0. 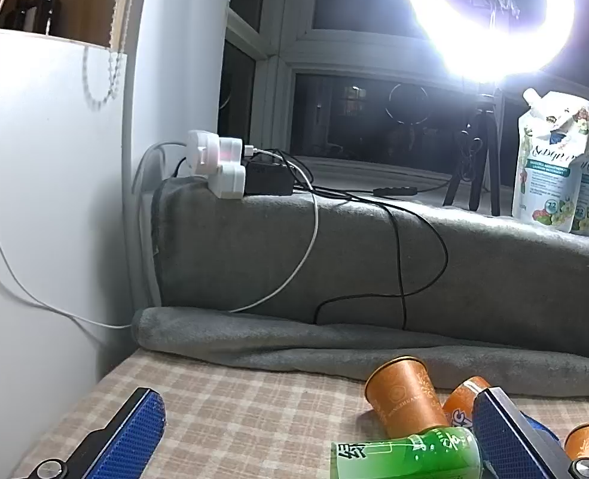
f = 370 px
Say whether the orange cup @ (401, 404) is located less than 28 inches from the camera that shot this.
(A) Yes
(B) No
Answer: (A) Yes
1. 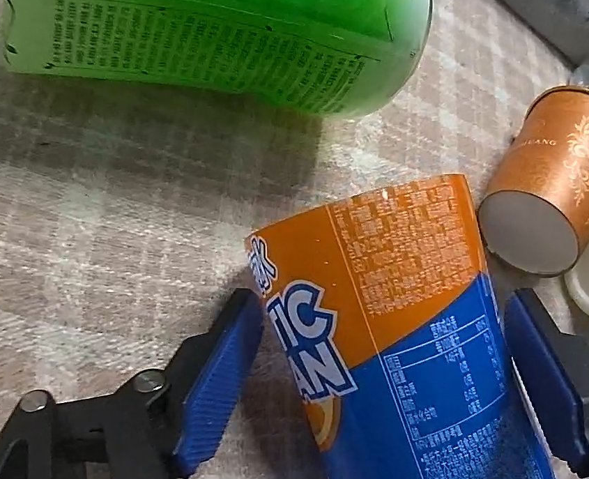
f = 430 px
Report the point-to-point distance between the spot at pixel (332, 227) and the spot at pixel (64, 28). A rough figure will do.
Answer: 3 inches.
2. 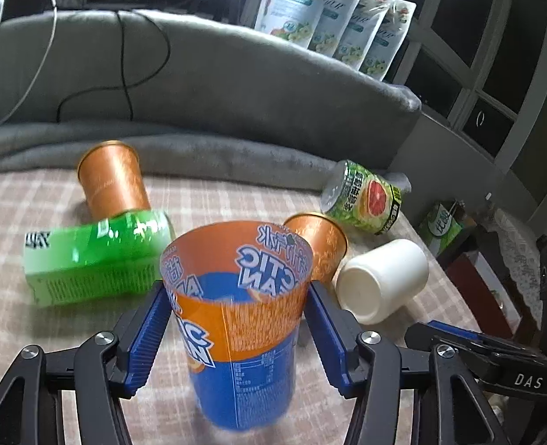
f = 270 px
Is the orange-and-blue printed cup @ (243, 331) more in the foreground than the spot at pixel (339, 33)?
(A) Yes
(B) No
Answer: (A) Yes
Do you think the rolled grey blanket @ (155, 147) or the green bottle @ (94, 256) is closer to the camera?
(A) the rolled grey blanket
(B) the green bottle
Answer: (B) the green bottle
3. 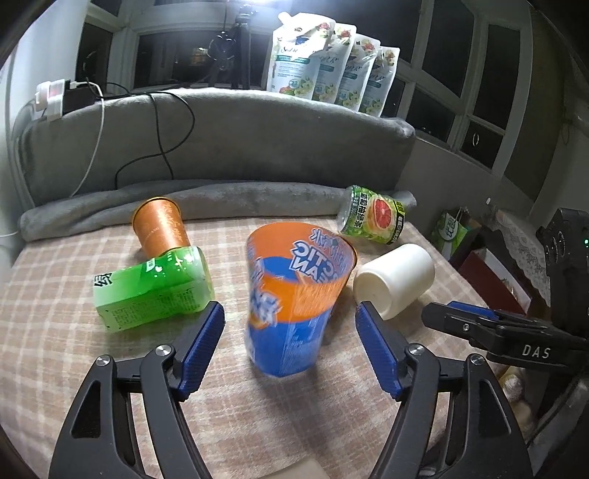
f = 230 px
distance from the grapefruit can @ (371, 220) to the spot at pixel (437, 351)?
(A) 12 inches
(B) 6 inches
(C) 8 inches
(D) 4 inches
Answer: (C) 8 inches
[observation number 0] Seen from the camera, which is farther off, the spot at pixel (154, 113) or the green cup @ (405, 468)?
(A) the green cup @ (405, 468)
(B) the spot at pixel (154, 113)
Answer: (B) the spot at pixel (154, 113)
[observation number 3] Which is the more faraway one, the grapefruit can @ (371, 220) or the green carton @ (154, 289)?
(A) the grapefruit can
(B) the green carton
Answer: (A) the grapefruit can
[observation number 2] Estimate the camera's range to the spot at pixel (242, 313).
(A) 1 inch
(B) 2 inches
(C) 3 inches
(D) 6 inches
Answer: (C) 3 inches
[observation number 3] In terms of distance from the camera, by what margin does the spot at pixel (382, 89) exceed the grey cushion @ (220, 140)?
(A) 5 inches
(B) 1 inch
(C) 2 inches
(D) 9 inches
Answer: (A) 5 inches
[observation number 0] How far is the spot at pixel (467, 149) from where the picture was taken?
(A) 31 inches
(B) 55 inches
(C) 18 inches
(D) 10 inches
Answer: (C) 18 inches
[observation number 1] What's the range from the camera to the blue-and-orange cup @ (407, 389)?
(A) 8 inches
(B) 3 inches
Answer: (B) 3 inches
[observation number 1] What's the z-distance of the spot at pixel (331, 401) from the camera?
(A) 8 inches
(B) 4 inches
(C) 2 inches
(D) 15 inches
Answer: (B) 4 inches
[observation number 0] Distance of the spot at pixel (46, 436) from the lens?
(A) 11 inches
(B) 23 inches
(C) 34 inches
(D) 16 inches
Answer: (A) 11 inches
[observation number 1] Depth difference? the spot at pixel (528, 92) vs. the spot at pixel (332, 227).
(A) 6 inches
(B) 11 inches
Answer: (A) 6 inches
